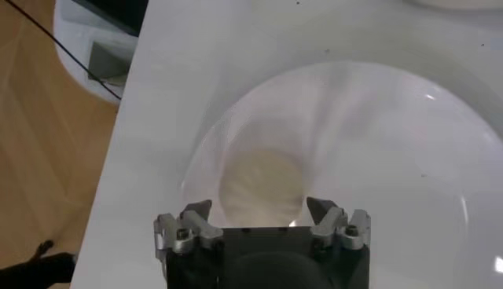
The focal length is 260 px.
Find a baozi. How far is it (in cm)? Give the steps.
Pixel: (262, 184)
Opposite edges: (218, 188), (303, 188)
Span in the image = 303 - 218 = 85 px
Real span ~ 8.3 cm
Depth = focal length * real span / span in the image = 260 * 8.3 / 85 = 25.4 cm
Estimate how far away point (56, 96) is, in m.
1.105
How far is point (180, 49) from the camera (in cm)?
27.8
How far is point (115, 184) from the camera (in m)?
0.275
